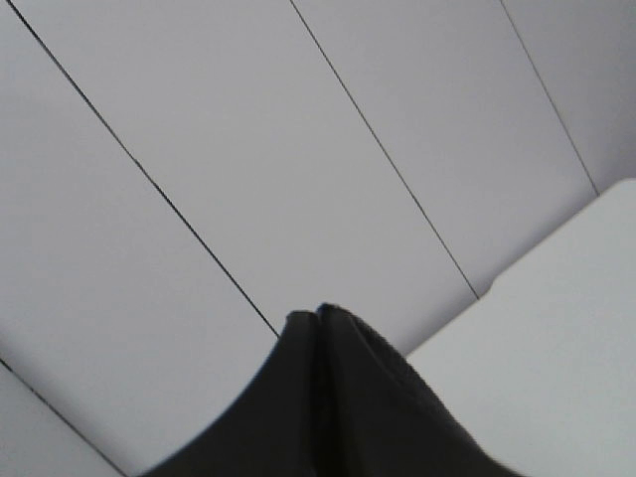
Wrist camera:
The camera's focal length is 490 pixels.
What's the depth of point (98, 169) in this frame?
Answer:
86.5 cm
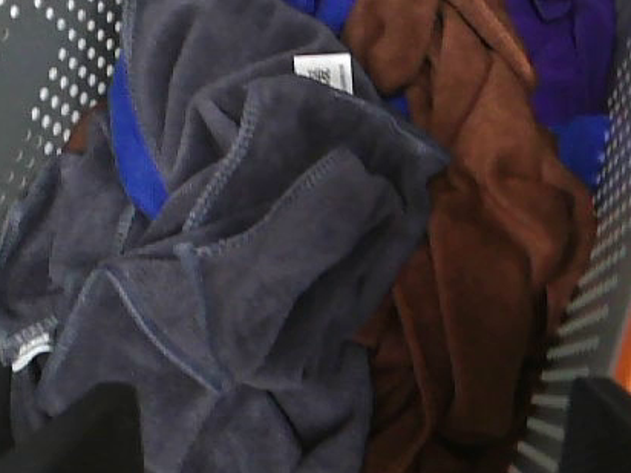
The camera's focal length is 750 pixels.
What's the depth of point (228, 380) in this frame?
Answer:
27.0 cm
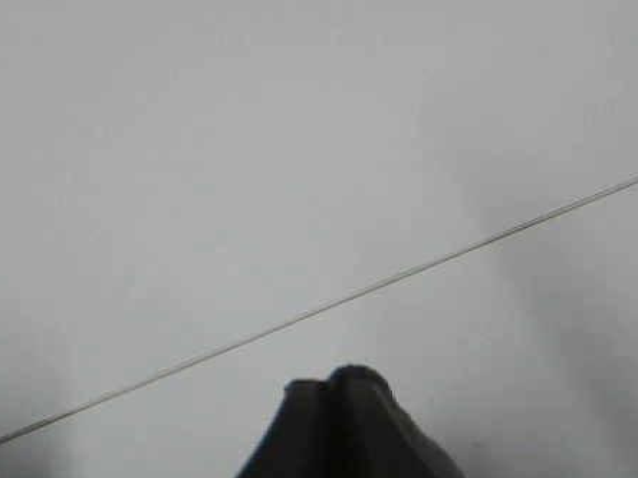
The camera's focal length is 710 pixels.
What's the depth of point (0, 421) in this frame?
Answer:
52.1 cm
